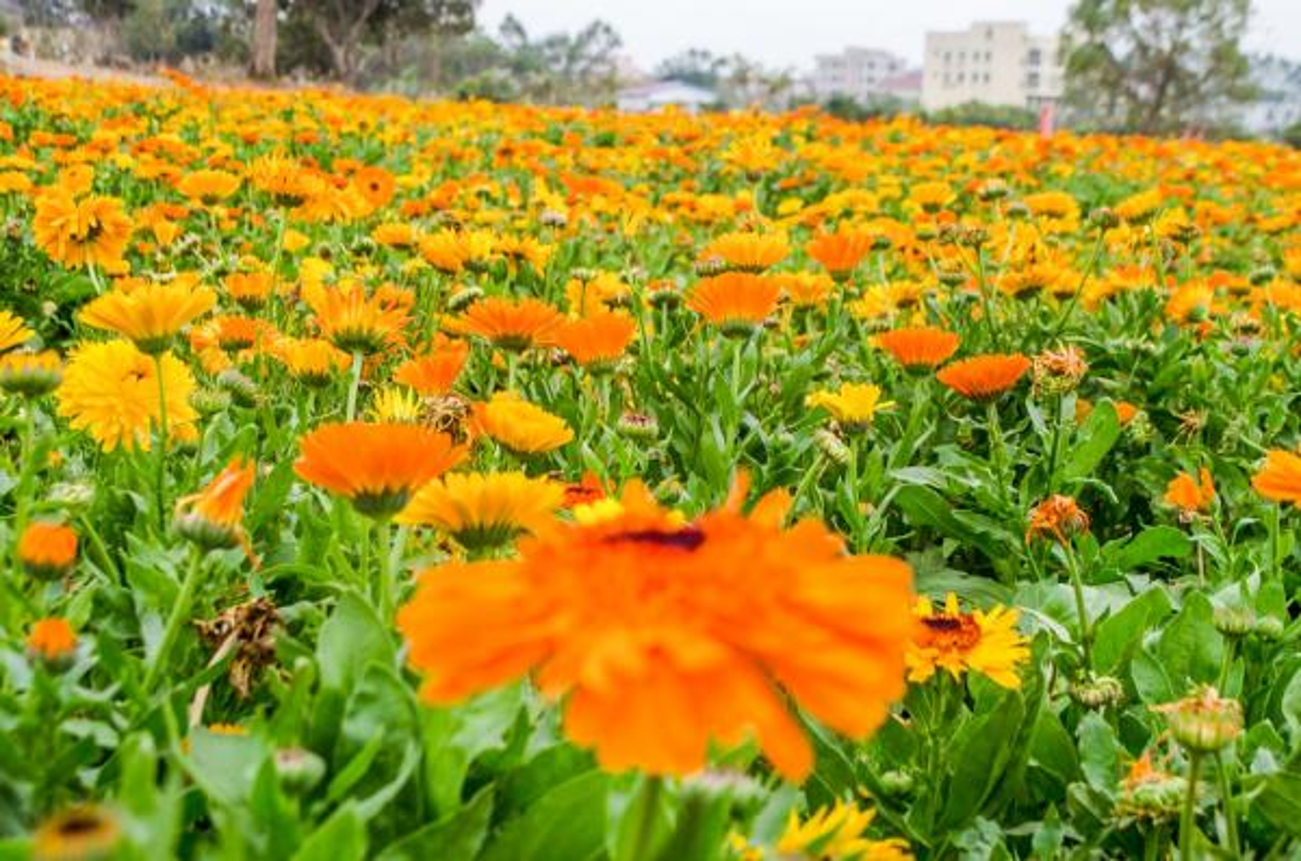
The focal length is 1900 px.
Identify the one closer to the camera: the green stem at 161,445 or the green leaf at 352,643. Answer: The green leaf
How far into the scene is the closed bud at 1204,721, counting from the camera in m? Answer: Approximately 0.560 m
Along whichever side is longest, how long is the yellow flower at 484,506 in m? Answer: Approximately 0.049 m
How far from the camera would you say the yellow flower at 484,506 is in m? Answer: Approximately 0.575 m
